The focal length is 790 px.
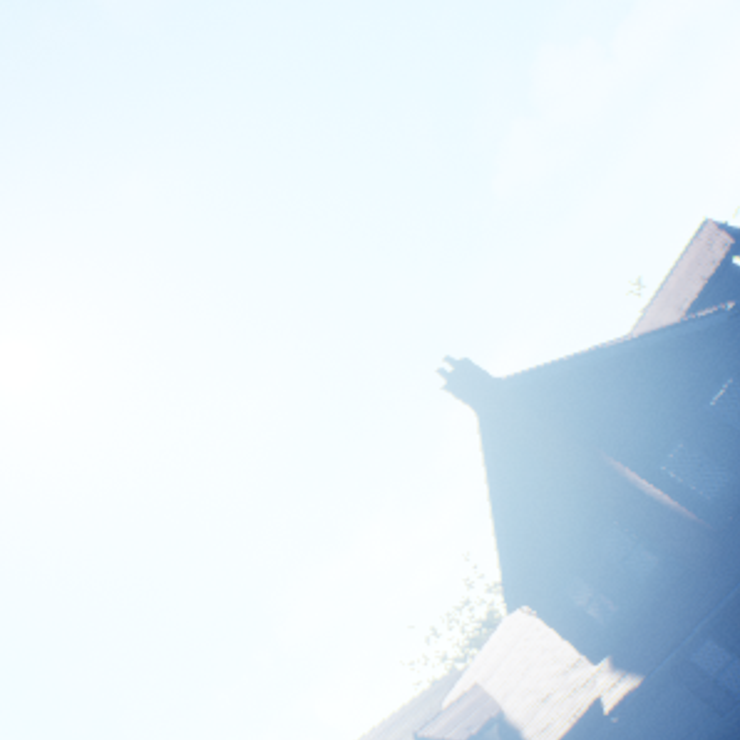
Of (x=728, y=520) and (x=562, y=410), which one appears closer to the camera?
(x=728, y=520)

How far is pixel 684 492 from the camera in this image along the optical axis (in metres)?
22.0

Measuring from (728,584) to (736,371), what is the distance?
16.8ft

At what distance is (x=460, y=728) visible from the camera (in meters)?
27.9

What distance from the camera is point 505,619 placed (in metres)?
31.6

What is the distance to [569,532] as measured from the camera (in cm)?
2402

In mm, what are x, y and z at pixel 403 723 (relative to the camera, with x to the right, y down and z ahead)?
(1885, 21232, 46128)

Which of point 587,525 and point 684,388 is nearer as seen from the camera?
point 684,388

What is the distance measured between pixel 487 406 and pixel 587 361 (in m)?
3.12

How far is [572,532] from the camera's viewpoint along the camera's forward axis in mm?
23984

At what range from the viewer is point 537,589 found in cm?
2491

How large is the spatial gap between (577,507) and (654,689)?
5472 millimetres

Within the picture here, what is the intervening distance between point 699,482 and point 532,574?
6790 mm

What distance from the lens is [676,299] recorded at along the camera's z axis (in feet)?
92.4

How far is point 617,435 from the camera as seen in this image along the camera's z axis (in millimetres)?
22822

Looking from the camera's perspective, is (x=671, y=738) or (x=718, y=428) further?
(x=671, y=738)

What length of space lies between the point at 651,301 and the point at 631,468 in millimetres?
8694

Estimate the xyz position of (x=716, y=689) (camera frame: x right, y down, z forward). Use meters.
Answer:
(9.01, 8.65, 22.15)

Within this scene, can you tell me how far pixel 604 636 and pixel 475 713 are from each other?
753cm

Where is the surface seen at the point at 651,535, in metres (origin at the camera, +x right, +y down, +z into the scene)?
(7.18, 4.51, 22.01)

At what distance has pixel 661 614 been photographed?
73.2 ft
